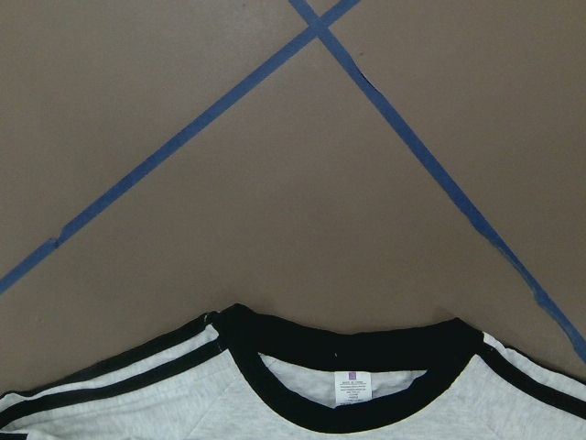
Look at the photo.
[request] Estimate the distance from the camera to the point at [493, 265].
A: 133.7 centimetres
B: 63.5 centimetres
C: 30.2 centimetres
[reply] C
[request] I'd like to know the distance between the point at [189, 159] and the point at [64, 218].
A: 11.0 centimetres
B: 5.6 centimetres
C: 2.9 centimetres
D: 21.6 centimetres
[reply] A
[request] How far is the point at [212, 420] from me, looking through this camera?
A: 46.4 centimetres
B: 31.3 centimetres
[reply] B
